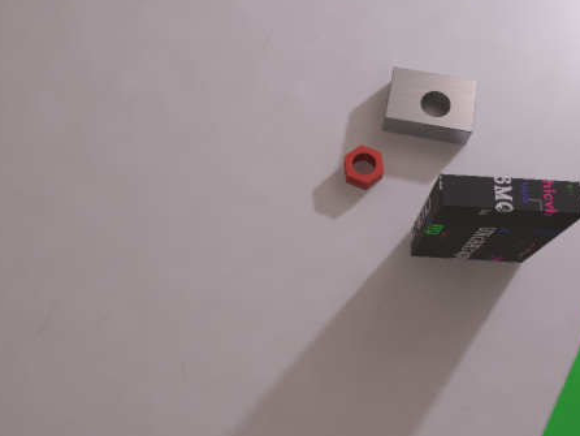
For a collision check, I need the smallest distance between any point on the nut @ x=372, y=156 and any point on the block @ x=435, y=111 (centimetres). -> 2.3
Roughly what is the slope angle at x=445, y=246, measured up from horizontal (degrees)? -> 90
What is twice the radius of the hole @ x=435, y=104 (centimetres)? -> 2.2
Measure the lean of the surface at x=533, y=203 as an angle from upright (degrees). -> 89
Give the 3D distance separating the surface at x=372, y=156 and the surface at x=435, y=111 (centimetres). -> 6.2
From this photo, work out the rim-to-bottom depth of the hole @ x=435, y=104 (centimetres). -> 1.4
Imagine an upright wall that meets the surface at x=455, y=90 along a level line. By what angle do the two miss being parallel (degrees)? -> 90
